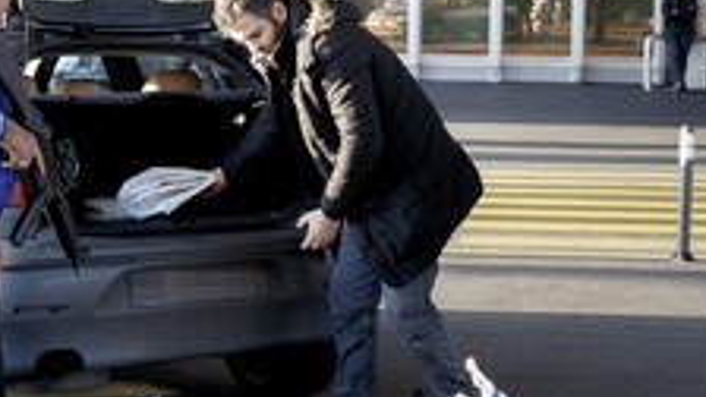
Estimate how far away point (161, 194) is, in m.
7.309
